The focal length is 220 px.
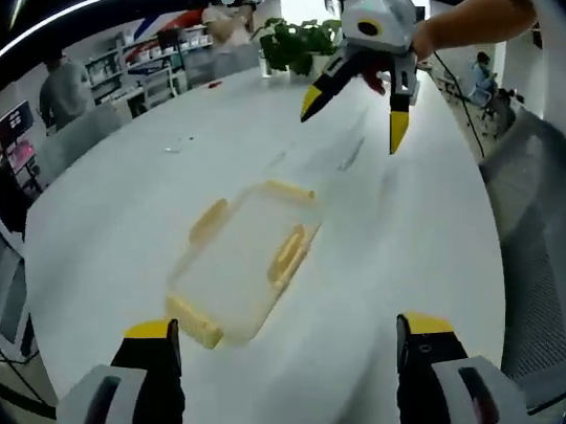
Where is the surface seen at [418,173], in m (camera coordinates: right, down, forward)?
(0.215, -0.063, 0.303)

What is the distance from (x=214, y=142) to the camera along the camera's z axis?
1.422 feet

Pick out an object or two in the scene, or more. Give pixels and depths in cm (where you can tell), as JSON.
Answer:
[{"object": "white tabletop", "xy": [105, 216], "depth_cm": 30.8}, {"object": "clear plastic food container", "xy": [244, 261]}, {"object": "potted plant", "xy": [297, 40], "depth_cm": 60.5}]

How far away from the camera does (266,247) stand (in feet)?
0.76

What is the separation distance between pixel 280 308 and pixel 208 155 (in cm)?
31.9

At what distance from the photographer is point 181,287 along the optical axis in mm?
205

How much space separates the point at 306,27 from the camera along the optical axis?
607 millimetres

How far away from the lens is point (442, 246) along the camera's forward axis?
0.20 meters

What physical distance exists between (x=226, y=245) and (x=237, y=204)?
0.07 m

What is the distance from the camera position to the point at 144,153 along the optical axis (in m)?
0.47

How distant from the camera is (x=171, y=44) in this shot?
2701 millimetres

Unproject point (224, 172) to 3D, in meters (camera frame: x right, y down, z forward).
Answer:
(-0.093, -0.064, 0.345)

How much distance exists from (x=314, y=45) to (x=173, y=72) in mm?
2954

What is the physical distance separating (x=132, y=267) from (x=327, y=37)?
0.88 meters

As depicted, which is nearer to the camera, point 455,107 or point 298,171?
point 298,171

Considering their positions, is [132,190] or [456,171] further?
[132,190]

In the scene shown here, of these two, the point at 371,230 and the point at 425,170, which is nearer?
the point at 371,230

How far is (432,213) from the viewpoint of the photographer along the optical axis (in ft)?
0.79
